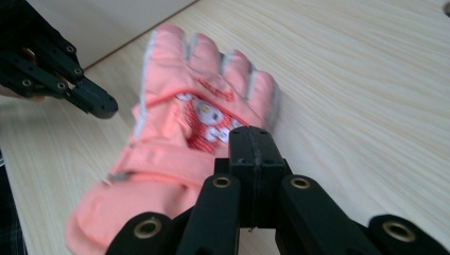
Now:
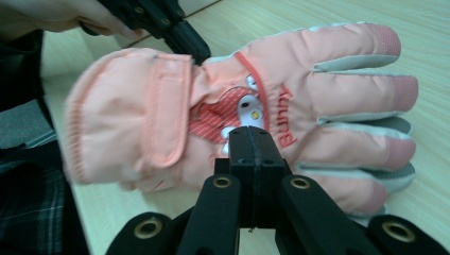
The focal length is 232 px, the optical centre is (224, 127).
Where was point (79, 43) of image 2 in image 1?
hidden
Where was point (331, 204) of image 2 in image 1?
on the gripper
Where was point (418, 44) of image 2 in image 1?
[365, 67]
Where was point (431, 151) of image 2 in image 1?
[363, 191]
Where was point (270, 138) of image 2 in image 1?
on the gripper
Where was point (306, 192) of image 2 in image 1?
on the gripper
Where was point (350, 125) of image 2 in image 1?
hidden
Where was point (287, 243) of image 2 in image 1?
on the gripper
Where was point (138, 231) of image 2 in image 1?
on the gripper
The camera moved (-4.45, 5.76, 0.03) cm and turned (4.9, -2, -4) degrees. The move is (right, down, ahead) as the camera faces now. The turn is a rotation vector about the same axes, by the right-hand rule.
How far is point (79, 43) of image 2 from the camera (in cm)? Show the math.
Same point in image 1: hidden, so can't triangulate
Estimated depth ≈ 37.3 cm
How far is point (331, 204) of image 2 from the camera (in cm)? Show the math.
Same point in image 1: it moves with the camera, so can't triangulate
Estimated depth ≈ 6.0 cm
